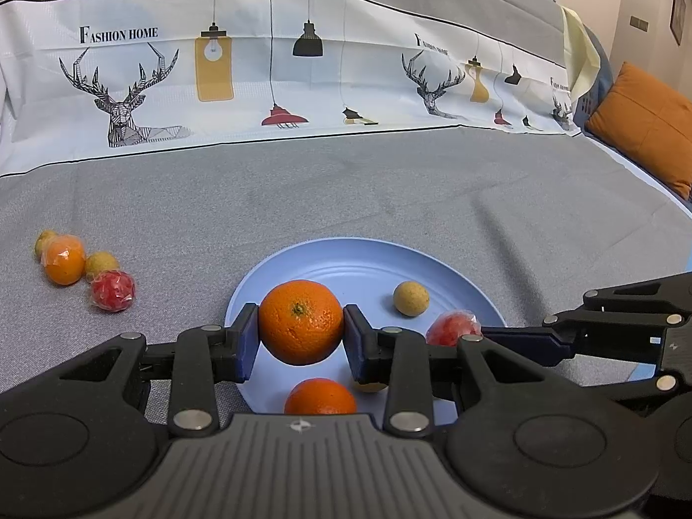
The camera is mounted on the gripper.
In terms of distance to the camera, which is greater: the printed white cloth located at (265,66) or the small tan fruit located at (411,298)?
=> the printed white cloth
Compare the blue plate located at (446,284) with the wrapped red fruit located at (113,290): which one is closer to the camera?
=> the wrapped red fruit
